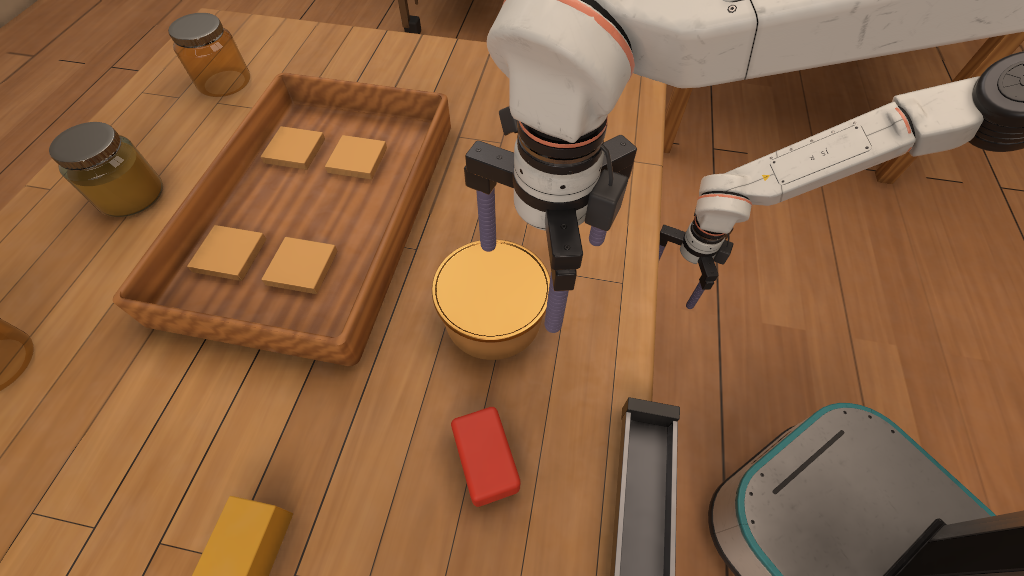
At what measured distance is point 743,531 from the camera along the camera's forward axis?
42.25 inches

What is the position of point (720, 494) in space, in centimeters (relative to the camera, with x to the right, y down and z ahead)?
(52.1, 51.6, 124.0)

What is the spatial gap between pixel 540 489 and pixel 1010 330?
1.88 meters

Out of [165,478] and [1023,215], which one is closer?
[165,478]

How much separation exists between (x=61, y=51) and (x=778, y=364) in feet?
11.32

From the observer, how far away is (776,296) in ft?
5.56

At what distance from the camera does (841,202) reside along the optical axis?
1.93 m

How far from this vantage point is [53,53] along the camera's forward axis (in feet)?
7.92

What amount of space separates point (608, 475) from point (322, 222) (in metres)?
0.63

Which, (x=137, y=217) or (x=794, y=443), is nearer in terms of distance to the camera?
(x=137, y=217)

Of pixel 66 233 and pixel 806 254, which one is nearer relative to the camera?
pixel 66 233

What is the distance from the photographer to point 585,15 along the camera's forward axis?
0.844 feet

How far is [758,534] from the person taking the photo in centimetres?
106.6

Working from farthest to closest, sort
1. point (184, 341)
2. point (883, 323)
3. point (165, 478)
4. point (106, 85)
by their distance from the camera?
point (106, 85) → point (883, 323) → point (184, 341) → point (165, 478)

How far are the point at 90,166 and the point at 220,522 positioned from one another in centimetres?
63.2

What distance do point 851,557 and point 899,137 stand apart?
859 millimetres

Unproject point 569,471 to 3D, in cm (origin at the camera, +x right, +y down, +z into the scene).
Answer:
(7.8, 24.8, 67.0)

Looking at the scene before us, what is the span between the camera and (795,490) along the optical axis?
3.655ft

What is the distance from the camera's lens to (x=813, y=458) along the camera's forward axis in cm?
115.1

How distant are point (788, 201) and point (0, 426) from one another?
223.9 cm

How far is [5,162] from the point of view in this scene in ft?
6.60

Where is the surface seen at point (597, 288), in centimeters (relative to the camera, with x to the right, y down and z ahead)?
(14.3, 0.1, 82.8)

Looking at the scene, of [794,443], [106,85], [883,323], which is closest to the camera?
[794,443]
